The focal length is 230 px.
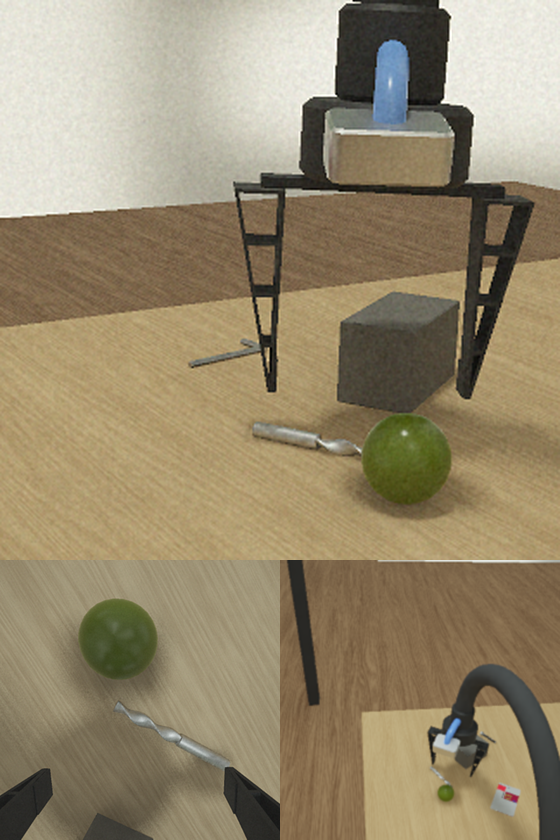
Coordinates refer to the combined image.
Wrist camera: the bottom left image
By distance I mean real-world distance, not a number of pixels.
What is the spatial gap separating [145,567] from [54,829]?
0.579ft

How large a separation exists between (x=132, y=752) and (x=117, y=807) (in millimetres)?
40

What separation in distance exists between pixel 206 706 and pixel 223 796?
0.06 metres

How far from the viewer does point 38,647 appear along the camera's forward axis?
5.55 inches

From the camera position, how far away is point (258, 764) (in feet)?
0.49

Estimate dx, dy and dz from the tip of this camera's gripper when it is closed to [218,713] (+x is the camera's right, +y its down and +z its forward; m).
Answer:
(0.051, -0.035, 0.018)

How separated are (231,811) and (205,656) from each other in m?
0.11

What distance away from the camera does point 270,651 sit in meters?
0.14

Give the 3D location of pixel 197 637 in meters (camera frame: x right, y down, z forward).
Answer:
(0.035, -0.037, 0.136)

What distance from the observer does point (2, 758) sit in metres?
0.15

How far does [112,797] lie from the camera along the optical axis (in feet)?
0.51

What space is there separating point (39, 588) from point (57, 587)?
10 mm

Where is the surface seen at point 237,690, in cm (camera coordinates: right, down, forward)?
(6.1, -0.6, 14.1)

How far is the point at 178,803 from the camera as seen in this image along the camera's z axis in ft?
0.51

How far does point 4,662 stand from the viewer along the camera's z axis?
0.14m

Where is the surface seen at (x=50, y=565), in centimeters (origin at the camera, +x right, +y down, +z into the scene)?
(-5.0, -7.6, 13.3)

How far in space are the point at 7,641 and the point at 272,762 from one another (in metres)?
0.18

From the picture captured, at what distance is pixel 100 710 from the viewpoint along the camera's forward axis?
5.75 inches

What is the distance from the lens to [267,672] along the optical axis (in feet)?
0.45
